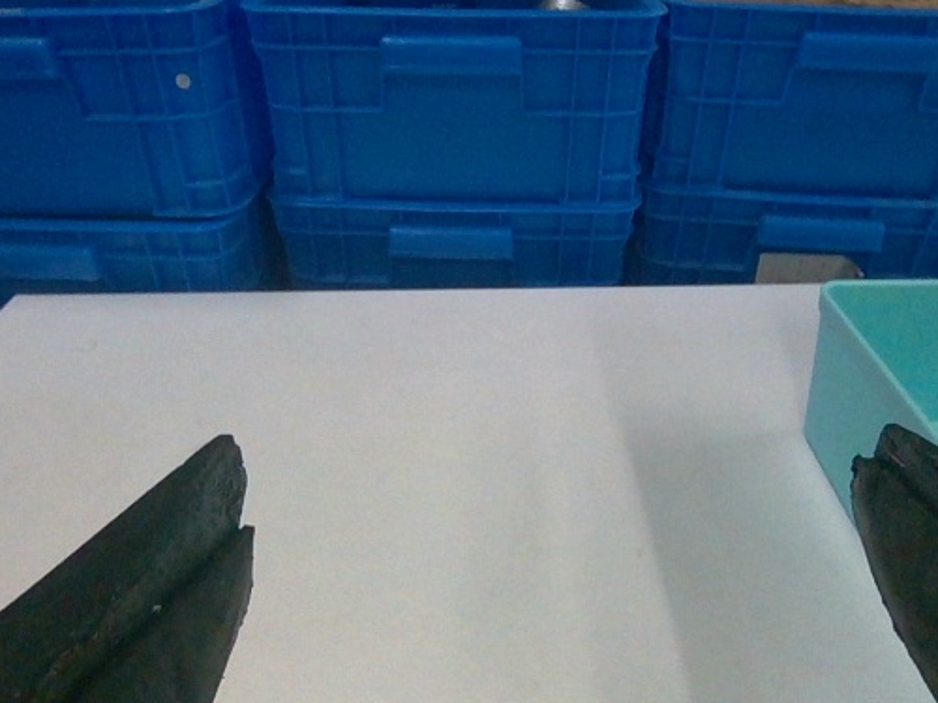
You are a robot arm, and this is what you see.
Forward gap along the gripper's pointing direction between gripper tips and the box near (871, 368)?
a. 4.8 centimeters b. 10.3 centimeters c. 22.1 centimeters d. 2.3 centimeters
c
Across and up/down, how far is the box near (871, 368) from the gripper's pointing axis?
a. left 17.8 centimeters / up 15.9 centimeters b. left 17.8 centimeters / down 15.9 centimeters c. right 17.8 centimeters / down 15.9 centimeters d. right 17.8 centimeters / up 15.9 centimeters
c
